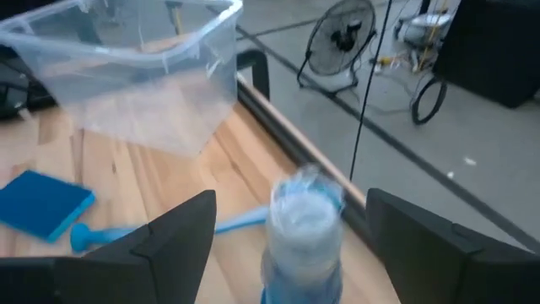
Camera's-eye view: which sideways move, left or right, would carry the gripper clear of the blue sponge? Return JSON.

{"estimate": "right"}

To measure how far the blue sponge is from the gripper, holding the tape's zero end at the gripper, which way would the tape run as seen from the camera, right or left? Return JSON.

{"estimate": "left"}

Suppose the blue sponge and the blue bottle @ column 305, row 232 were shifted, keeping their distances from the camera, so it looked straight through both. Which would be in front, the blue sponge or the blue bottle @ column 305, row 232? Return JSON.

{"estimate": "the blue bottle"}

